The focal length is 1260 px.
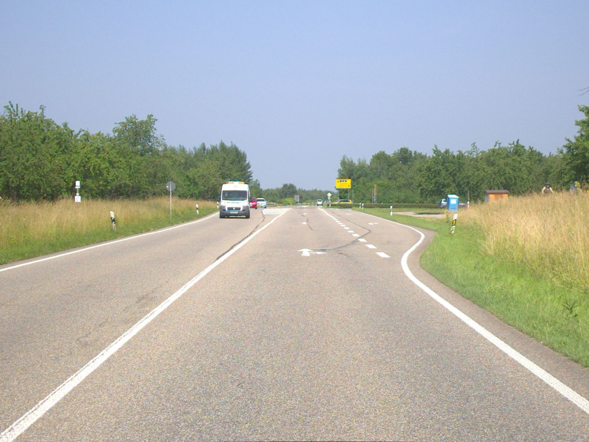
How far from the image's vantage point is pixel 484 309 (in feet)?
57.5

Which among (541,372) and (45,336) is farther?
(45,336)

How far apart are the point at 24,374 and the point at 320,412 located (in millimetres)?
3032

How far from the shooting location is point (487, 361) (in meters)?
11.9

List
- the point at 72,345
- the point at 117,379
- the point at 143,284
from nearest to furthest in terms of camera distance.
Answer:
the point at 117,379 → the point at 72,345 → the point at 143,284

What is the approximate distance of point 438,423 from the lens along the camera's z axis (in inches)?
336

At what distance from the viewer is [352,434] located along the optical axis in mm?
8141

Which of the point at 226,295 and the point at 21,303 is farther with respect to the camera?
the point at 226,295

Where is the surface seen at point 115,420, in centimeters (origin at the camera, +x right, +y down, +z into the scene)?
(-122, 135, 861)

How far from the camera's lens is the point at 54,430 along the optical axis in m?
8.26

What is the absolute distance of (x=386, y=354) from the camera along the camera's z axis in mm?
12321

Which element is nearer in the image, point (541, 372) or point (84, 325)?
point (541, 372)

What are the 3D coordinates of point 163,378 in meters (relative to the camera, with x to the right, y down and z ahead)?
(-1.10, 1.31, 10.64)

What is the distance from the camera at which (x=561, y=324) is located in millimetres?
14132

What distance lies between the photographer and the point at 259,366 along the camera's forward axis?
11.4 metres

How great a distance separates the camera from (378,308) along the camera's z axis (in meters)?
17.4

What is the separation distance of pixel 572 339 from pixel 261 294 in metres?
7.34

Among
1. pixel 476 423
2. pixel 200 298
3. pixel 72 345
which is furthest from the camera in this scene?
pixel 200 298

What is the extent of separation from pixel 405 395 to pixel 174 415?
191cm

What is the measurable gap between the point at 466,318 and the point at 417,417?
7511mm

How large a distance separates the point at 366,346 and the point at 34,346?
3.35m

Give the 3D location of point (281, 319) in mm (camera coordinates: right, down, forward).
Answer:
(-166, 1217, 15734)

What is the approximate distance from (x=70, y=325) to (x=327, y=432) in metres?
7.26
